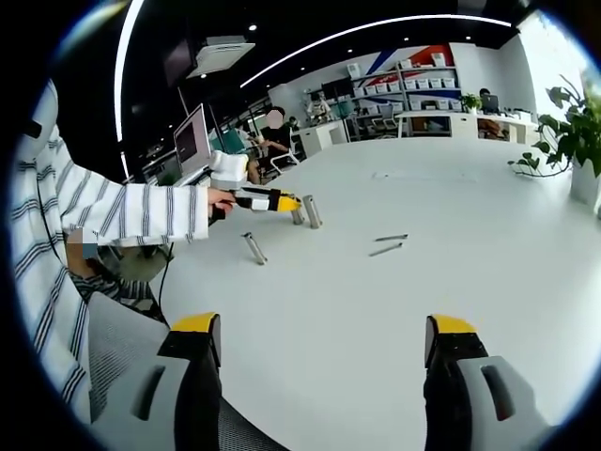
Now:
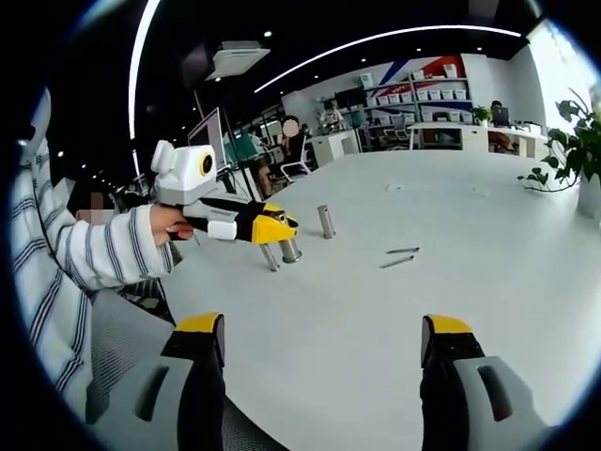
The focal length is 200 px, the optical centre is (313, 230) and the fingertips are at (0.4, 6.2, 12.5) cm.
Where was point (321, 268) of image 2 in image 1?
[309, 258]
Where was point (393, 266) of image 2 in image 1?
[381, 253]
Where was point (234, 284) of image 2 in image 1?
[223, 280]
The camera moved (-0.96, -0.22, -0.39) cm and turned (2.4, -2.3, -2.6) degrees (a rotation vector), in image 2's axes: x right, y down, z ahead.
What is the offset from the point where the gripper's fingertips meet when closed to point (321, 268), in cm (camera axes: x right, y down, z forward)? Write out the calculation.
Match in image 1: (309, 258)
Lens distortion: small
Without the rotation = (309, 258) rotated by (-2.4, 2.3, 2.6) degrees = (316, 267)
Parallax in x = 316 − 321 = -5 px, too small to triangulate
Depth ≈ 32.2 cm
Right of the camera = (x − centre x) × depth / focal length = (321 − 313) × 32.2 / 200 = 1.3 cm
Down from the camera = (y − centre y) × depth / focal length = (268 − 230) × 32.2 / 200 = 6.1 cm
Offset = (right, down, depth) − fingertips = (1.3, 6.1, 32.2) − (0.4, 6.2, 12.5) = (0.9, -0.1, 19.7) cm
If I closed now, would that point be between the fingertips? no
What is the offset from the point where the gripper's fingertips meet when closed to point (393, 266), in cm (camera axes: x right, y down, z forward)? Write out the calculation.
Match in image 1: (381, 253)
Lens distortion: small
Without the rotation = (381, 253) rotated by (-2.4, 2.3, 2.6) degrees = (389, 265)
Parallax in x = 389 − 393 = -4 px, too small to triangulate
Depth ≈ 27.7 cm
Right of the camera ≈ 11.9 cm
Down from the camera ≈ 5.3 cm
Offset = (right, down, depth) − fingertips = (11.9, 5.3, 27.7) − (0.4, 6.2, 12.5) = (11.5, -0.9, 15.2) cm
If I closed now, would that point be between the fingertips? no
